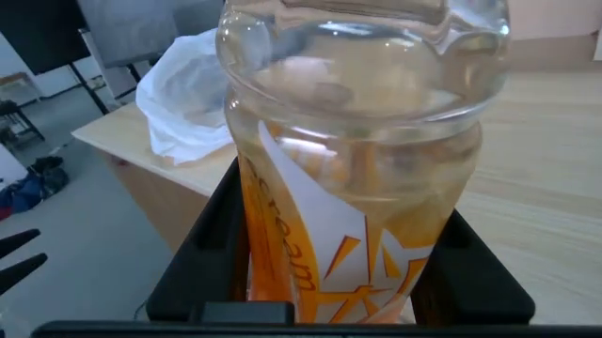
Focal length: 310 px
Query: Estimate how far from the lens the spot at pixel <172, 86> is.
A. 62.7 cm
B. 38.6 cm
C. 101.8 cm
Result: A
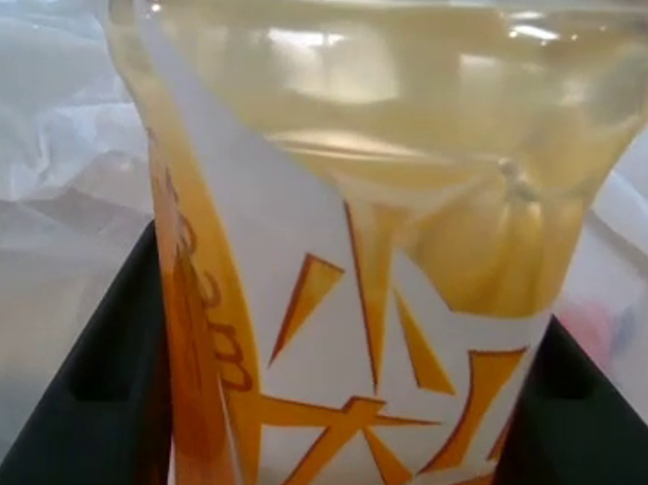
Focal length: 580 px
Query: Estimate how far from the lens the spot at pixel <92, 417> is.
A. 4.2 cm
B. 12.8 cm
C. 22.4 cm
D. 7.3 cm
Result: D
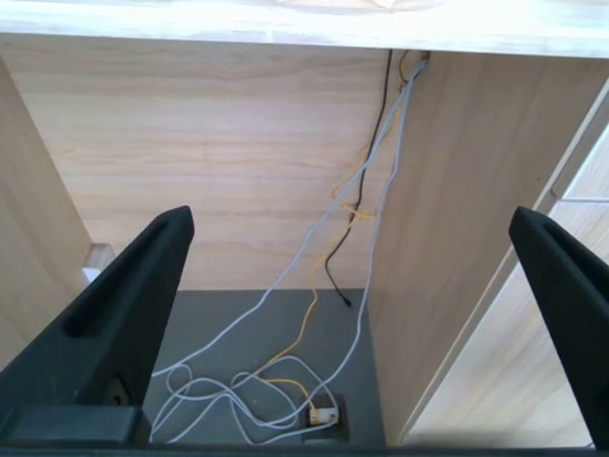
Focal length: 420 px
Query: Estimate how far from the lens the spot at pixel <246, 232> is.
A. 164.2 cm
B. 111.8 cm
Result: B
